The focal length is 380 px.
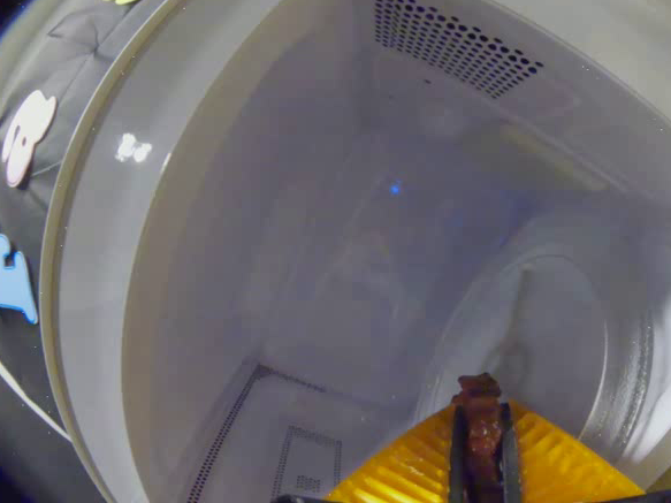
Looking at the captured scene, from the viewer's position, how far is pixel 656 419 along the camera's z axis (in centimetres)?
9.0

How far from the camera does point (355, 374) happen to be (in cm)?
38.9

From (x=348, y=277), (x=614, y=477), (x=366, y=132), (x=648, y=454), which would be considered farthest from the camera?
(x=348, y=277)

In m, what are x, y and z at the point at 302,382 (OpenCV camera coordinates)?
(-0.047, 0.167, 0.405)

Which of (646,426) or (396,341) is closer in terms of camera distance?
(646,426)

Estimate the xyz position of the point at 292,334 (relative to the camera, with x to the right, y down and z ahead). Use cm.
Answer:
(-5.0, 9.9, 39.5)

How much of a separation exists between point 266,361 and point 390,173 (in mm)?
274

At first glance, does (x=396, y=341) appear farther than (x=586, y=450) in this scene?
Yes

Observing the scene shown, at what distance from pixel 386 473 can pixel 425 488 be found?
0.51 inches

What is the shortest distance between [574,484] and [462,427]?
0.049m

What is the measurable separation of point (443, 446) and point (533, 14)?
5.74 inches

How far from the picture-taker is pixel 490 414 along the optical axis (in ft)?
0.369

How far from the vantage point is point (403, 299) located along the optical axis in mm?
356

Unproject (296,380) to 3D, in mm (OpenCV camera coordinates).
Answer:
(-54, 165, 409)

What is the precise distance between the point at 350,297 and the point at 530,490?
30.8 centimetres

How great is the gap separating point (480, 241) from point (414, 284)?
8.0cm

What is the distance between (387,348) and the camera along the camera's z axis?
37.1 centimetres

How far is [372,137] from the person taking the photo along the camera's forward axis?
30.2cm

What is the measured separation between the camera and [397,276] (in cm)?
35.1

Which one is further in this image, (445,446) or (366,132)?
(366,132)

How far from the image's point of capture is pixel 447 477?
0.078 meters

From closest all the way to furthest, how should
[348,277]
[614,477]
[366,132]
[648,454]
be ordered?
[614,477] → [648,454] → [366,132] → [348,277]

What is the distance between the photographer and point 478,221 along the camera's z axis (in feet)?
1.007
